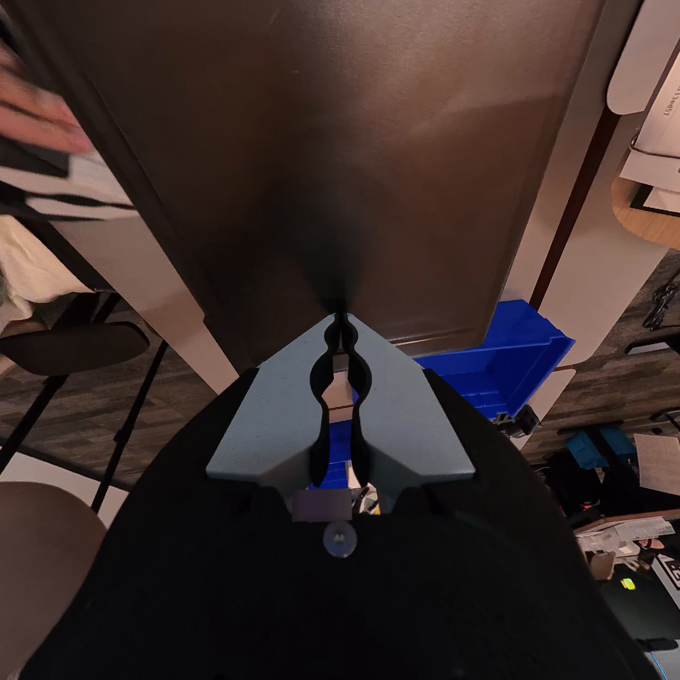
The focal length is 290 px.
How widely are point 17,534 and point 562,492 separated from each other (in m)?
4.174

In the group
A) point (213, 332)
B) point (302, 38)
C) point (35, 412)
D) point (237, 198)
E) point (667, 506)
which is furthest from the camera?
point (667, 506)

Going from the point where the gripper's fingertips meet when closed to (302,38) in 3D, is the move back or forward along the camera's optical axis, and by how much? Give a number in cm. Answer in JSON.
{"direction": "back", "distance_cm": 7.3}

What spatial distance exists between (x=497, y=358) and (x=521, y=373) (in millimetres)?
64

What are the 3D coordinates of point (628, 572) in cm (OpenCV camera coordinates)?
(425.9, 343.3, 421.2)

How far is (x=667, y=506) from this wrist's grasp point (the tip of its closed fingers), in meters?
3.559

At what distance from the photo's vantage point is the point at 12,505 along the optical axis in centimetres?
23.1

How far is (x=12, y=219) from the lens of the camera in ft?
1.104

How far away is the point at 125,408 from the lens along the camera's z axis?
187.5 cm

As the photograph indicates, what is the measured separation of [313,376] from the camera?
3.73 inches

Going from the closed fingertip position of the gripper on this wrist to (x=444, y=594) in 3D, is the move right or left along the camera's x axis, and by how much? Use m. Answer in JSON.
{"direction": "right", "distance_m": 0.016}

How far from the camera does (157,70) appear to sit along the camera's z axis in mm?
81

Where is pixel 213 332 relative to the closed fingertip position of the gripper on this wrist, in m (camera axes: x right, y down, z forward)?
(-0.071, 0.010, 0.006)

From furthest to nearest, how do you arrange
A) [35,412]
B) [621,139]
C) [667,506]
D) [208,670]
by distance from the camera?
[667,506], [35,412], [621,139], [208,670]

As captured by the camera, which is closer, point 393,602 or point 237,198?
point 393,602

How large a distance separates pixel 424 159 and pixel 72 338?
1.959ft

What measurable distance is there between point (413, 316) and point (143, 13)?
0.470ft

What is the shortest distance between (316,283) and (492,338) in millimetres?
333

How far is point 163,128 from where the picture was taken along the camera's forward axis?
3.59 inches

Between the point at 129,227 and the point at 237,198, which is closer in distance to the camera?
the point at 237,198

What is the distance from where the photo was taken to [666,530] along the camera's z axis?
219.6 cm

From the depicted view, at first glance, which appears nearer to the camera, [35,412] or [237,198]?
[237,198]

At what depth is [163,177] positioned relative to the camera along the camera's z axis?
3.97 inches

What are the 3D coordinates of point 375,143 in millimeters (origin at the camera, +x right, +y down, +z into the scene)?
(12, -68, 98)

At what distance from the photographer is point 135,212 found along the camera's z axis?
0.745 ft

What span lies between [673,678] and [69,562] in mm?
7586

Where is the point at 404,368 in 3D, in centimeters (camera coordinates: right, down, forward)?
(2.1, 1.0, 9.5)
